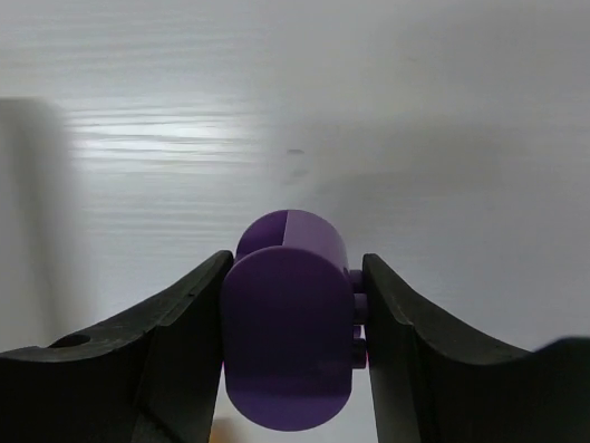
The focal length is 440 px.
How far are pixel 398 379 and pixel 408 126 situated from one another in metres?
0.13

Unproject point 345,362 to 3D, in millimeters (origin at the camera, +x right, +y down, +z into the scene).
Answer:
(14, 39, 121)

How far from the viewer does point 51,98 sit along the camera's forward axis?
0.19 m

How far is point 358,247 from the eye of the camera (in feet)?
0.67

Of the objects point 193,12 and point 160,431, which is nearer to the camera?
point 160,431

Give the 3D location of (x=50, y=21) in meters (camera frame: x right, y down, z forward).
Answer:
(-0.103, -0.085, 0.185)

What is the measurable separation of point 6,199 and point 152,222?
6.4 centimetres

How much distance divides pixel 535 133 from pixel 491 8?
0.187ft

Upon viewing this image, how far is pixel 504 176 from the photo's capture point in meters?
0.19

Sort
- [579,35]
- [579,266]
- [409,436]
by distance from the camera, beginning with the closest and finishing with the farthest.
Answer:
[409,436], [579,35], [579,266]

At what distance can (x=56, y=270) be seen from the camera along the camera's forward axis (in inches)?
8.49

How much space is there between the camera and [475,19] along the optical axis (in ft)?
0.58

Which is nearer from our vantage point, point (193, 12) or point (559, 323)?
point (193, 12)

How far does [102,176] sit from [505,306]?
200mm

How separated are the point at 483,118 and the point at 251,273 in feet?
0.43

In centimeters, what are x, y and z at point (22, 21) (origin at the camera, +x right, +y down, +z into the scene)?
(-11.5, -8.5, 18.6)

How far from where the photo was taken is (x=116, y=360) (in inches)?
2.53

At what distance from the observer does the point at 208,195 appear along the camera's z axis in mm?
202

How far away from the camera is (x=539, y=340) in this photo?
213 millimetres

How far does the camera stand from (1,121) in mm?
197

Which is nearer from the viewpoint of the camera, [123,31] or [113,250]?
[123,31]

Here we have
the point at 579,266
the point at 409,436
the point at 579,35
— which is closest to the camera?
the point at 409,436
